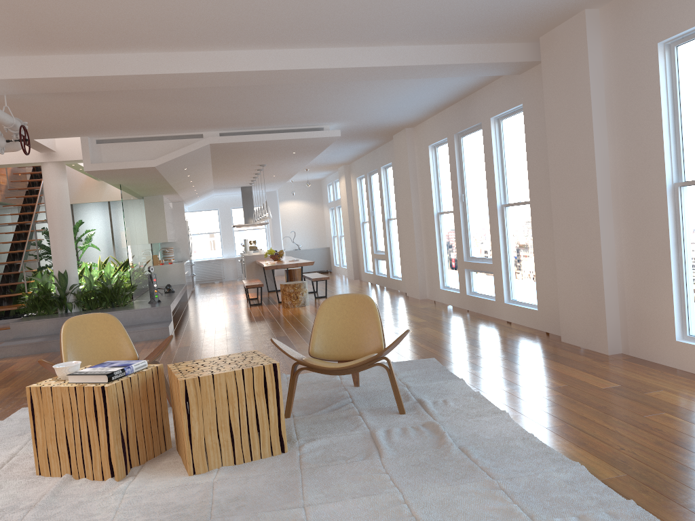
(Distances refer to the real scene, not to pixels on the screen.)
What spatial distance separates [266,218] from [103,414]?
7.98 m

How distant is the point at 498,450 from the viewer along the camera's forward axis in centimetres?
315

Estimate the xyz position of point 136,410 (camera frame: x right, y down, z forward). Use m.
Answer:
(-1.18, 0.84, 3.36)

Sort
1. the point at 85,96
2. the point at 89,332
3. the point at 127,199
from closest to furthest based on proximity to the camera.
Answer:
the point at 89,332, the point at 85,96, the point at 127,199

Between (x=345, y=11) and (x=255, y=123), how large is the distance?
3687 mm

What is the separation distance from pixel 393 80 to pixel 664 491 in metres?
4.71

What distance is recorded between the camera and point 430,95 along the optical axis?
711 cm

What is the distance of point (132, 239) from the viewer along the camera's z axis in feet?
34.0

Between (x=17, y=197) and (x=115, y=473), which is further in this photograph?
(x=17, y=197)

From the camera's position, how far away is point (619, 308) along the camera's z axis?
4.94 meters

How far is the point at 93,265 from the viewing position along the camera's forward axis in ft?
39.2

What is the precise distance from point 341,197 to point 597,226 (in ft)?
33.2

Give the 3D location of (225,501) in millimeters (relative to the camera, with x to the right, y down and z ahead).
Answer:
(-572, 1132, 2824)

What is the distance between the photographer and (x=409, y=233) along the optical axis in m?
9.74

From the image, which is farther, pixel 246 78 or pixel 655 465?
pixel 246 78

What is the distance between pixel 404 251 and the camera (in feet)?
33.2

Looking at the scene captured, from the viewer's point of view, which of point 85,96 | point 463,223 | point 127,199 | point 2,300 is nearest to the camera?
point 85,96

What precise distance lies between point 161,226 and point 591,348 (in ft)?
31.7

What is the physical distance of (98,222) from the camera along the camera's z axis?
13.0 metres

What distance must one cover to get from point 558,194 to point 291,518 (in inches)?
155

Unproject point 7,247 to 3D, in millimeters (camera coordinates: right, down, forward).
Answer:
(-6400, -249, 11339)

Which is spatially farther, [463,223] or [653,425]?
[463,223]

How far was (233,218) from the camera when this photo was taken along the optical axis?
59.3 feet
